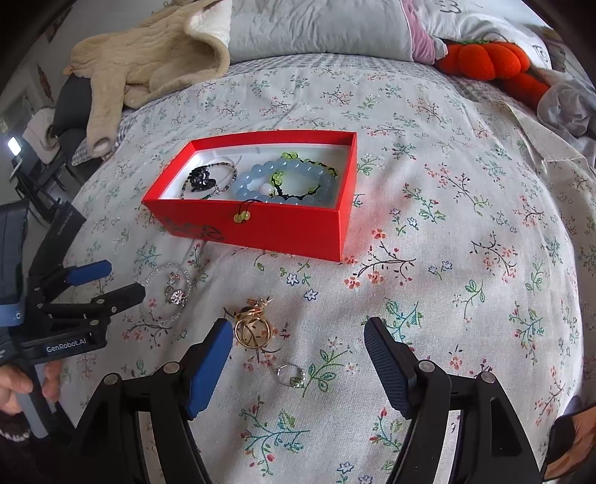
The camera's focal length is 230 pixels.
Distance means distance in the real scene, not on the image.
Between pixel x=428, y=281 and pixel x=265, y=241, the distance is 0.13m.
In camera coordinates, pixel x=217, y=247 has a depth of 0.19m.
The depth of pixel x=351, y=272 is 0.16m.
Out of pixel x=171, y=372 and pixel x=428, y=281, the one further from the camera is pixel x=428, y=281.
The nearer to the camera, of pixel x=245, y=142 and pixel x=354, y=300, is pixel x=354, y=300.
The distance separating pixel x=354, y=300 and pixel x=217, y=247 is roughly 0.12m.
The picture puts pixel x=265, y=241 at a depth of 0.17m.
